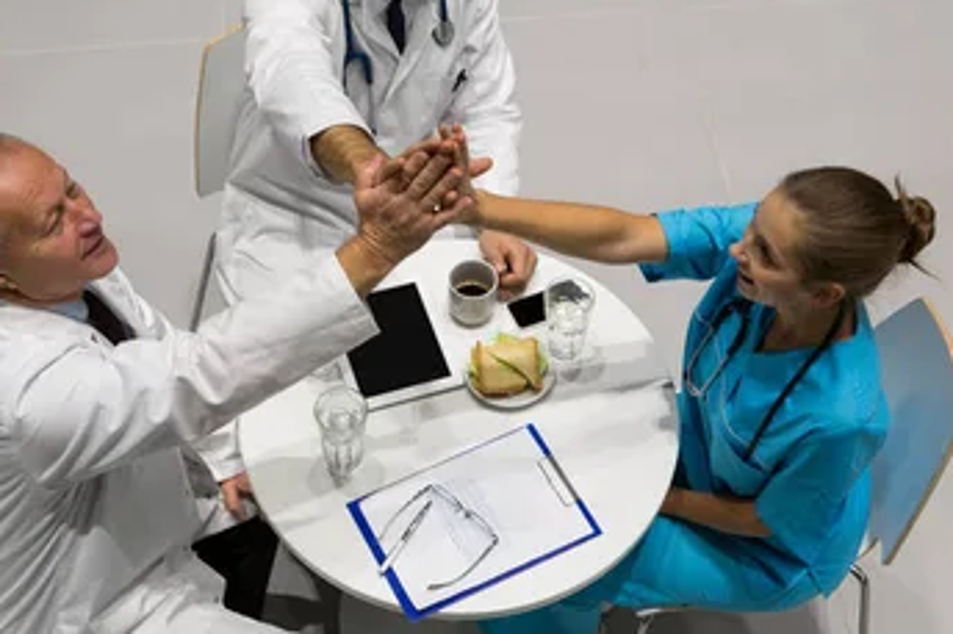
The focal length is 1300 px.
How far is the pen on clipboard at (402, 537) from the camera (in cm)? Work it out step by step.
Endpoints: (434, 489), (381, 571)
Real span: about 15.3 cm
Apparent span = sqrt((434 - 381)^2 + (571 - 489)^2) = 98 px
Depth = focal length * real span / apparent span = 1300 * 15.3 / 98 = 203.0 cm
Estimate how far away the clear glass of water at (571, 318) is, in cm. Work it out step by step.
Endpoints: (564, 279), (568, 368)
Real span: about 15.4 cm
Apparent span = sqrt((568 - 564)^2 + (368 - 279)^2) = 89 px
Depth = focal length * real span / apparent span = 1300 * 15.4 / 89 = 224.9 cm
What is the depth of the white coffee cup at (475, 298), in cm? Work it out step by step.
Endpoints: (473, 259), (473, 328)
Real span: about 12.4 cm
Apparent span = 328 - 259 = 69 px
Depth = focal length * real span / apparent span = 1300 * 12.4 / 69 = 233.6 cm
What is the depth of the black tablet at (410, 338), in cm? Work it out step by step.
Endpoints: (373, 291), (420, 396)
Real span: about 20.1 cm
Apparent span = sqrt((420 - 373)^2 + (396 - 291)^2) = 115 px
Depth = focal length * real span / apparent span = 1300 * 20.1 / 115 = 227.2 cm
